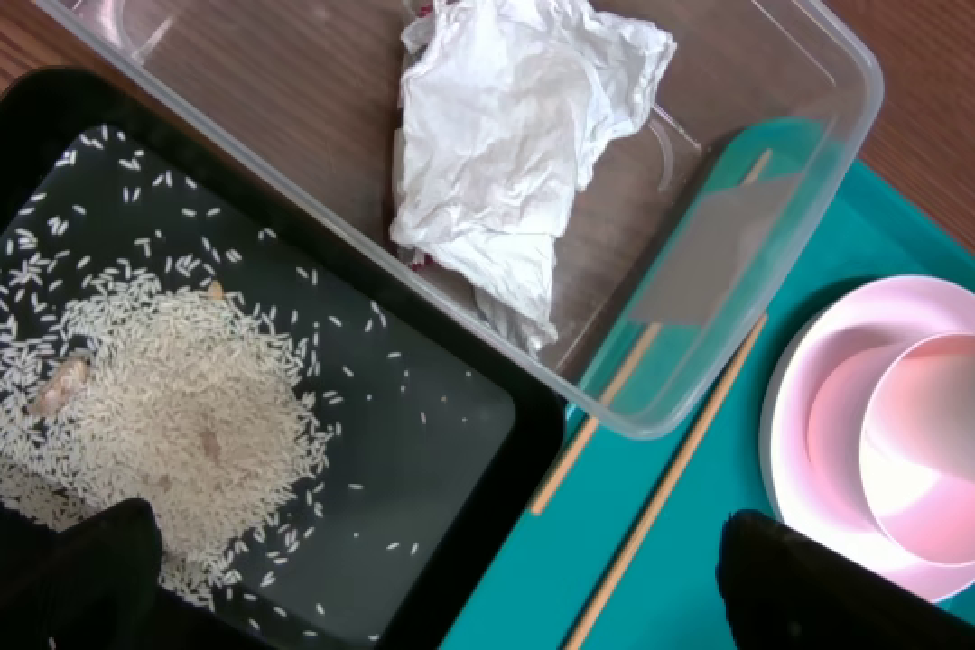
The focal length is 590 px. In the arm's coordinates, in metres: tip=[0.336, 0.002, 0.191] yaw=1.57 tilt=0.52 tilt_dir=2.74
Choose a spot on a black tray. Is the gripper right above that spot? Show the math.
Black tray: pixel (62, 102)
Where the gripper would land: (353, 402)
Gap right in the picture ≈ -0.126 m
Gap up in the picture ≈ 0.132 m
Picture right, in the arm's axes = (cos(yaw), sin(yaw)) = (cos(1.57), sin(1.57)) = (0.001, 1.000)
Picture up, in the arm's axes = (-sin(yaw), cos(yaw)) = (-1.000, 0.001)
Move = gap right × picture right + gap up × picture up = -0.126 × (0.001, 1.000) + 0.132 × (-1.000, 0.001) = (-0.132, -0.126) m
Target = tip + move = (0.336, 0.002) + (-0.132, -0.126) = (0.204, -0.124) m
Length of the move = √((-0.132)² + (-0.126)²) = 0.182 m
Lined up (within 0.02 m)? 0.182 ≥ 0.02, so no
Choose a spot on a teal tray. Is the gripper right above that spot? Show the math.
Teal tray: pixel (876, 241)
Where the gripper would land: (353, 402)
Gap right in the picture ≈ 0.307 m
Gap up in the picture ≈ 0.091 m
Picture right, in the arm's axes = (cos(yaw), sin(yaw)) = (cos(1.57), sin(1.57)) = (0.001, 1.000)
Picture up, in the arm's axes = (-sin(yaw), cos(yaw)) = (-1.000, 0.001)
Move = gap right × picture right + gap up × picture up = 0.307 × (0.001, 1.000) + 0.091 × (-1.000, 0.001) = (-0.091, 0.307) m
Target = tip + move = (0.336, 0.002) + (-0.091, 0.307) = (0.245, 0.309) m
Length of the move = √((-0.091)² + 0.307²) = 0.320 m
Lined up (within 0.02 m)? 0.320 ≥ 0.02, so no
